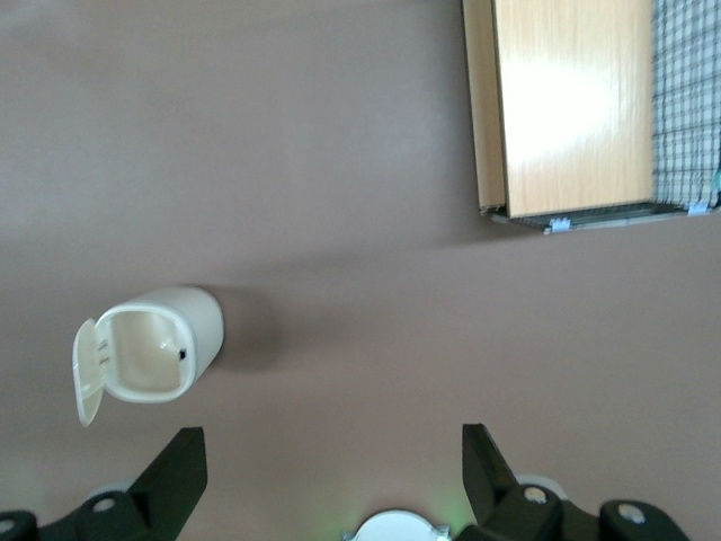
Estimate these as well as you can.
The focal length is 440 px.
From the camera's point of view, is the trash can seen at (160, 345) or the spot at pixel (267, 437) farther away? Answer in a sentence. The spot at pixel (267, 437), it's more distant.
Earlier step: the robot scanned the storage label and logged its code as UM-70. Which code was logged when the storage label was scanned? The code logged from the storage label was UM-70.
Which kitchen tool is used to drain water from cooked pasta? A colander
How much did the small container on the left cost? Can't tell from the photo
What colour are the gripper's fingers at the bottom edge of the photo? Black
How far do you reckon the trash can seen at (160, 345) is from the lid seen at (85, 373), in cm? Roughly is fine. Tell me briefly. Roughly 9 cm in a straight line.
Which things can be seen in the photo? A white lidded container, a wooden box-like object, wire mesh and gripper fingers
